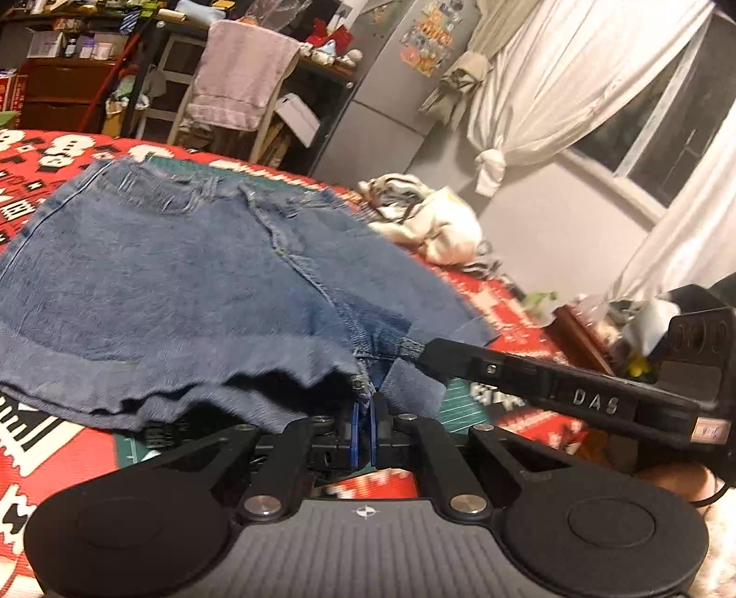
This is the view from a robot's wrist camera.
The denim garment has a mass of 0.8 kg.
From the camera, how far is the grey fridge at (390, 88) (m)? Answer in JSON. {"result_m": 1.48}
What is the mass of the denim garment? The denim garment has a mass of 0.8 kg.
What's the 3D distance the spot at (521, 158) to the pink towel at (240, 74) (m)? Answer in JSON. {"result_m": 1.15}
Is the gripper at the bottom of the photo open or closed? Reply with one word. Closed
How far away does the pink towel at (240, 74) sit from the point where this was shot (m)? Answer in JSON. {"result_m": 0.91}
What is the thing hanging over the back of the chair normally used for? It looks like a towel, which is normally used for drying things.
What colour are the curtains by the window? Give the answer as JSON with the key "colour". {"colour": "white"}
